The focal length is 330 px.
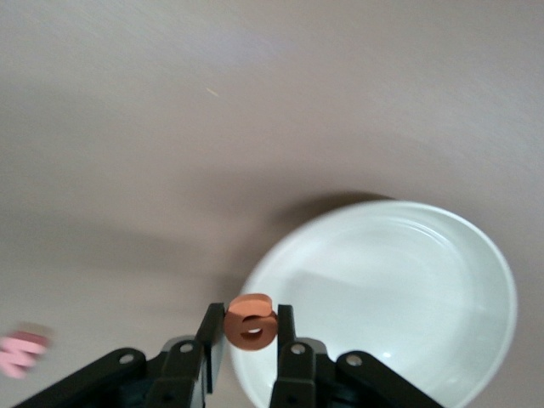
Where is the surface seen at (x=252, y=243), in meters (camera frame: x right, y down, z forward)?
(-0.015, 0.026, 0.229)

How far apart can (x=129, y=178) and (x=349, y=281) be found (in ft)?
0.546

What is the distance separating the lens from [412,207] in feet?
0.678

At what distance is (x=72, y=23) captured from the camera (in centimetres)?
18.4

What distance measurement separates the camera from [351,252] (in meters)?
0.230

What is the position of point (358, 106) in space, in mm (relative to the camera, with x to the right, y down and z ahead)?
(53, -63, 208)

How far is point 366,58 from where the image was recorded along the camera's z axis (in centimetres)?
20.0

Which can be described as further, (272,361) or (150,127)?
(272,361)

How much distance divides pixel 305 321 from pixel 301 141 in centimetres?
13.2

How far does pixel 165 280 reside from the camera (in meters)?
0.232

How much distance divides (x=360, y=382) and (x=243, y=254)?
0.141m

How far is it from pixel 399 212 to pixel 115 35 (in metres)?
0.203

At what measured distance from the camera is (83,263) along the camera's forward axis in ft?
0.735

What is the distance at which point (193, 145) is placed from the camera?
20.8 centimetres

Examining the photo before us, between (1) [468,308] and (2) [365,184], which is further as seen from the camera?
(1) [468,308]

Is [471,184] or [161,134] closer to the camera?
[161,134]

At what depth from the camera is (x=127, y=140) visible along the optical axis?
0.204 meters

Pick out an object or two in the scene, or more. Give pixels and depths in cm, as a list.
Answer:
- beige plate (442,256): 23.2 cm
